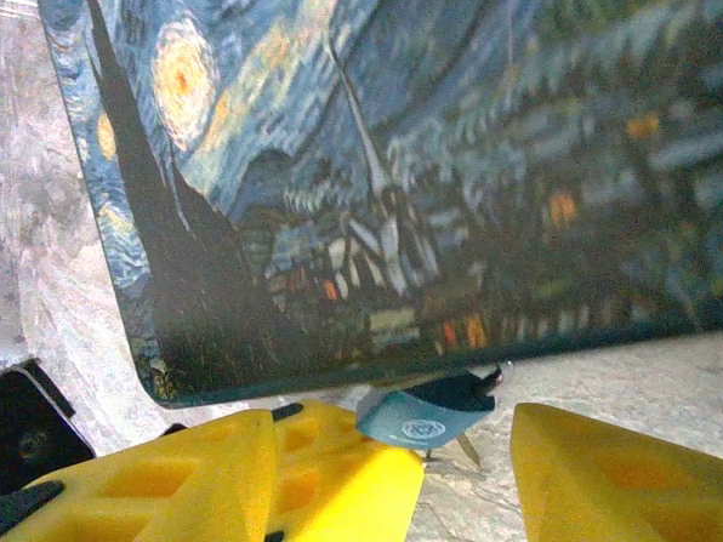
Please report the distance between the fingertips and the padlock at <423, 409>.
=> 0.6 in
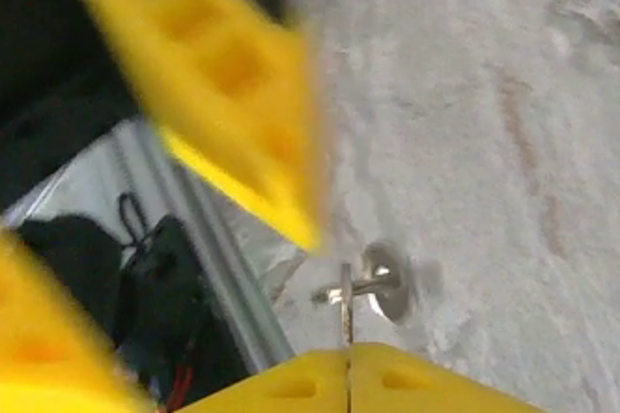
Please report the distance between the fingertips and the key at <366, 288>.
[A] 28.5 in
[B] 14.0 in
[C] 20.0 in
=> B
